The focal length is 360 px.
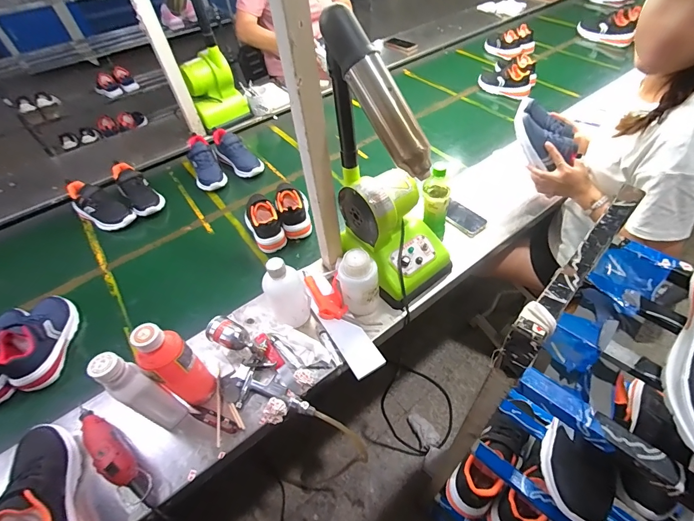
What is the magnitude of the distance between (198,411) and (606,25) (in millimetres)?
2438

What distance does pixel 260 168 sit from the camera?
3.970ft

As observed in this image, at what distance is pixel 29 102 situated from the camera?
1682mm

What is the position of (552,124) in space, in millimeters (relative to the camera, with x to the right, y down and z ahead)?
(518, -339, 870)

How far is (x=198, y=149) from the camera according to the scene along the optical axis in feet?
3.900

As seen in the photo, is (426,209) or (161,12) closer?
(426,209)

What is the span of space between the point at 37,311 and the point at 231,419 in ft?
1.759

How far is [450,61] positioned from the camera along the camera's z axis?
1.765 metres

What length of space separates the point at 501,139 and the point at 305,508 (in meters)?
1.509

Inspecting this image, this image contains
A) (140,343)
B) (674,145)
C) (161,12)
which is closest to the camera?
(140,343)

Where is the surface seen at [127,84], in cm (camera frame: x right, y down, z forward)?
(-110.7, -88.8, 193.2)

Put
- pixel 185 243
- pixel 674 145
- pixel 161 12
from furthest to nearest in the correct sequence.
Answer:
pixel 161 12
pixel 185 243
pixel 674 145

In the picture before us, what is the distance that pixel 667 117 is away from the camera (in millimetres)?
659

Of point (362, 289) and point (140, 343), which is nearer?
point (140, 343)

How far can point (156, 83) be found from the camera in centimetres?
204.7

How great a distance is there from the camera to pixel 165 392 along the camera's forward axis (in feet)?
2.036

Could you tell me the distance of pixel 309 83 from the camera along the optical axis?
0.559 metres

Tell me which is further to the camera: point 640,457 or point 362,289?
point 362,289

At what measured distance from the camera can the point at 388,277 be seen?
771mm

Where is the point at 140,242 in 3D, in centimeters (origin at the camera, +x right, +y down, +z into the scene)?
(-59.8, -4.9, 109.2)

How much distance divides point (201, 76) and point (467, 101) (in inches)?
40.50

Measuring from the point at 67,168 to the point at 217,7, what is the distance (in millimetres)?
1488

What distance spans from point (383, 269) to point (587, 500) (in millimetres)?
509
